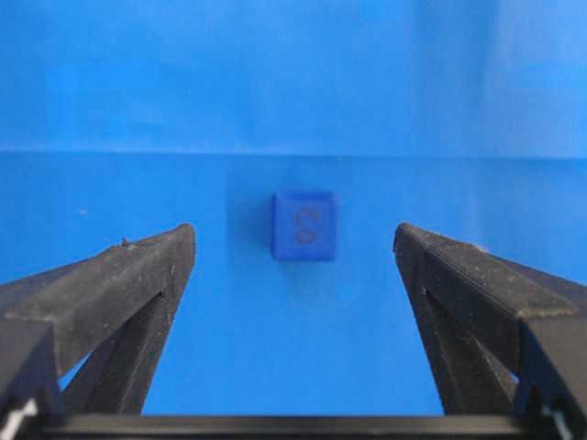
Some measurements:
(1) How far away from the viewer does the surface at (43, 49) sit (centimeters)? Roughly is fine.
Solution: Approximately 37 cm.
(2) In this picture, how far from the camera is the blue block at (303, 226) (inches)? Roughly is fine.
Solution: Approximately 13 in.
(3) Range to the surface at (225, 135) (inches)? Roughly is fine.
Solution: Approximately 15 in.
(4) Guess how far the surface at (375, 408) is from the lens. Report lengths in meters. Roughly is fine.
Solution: Approximately 0.38 m.
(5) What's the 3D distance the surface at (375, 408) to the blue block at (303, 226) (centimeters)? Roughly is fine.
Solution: Approximately 14 cm.
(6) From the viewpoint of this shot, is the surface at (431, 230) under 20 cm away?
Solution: No.
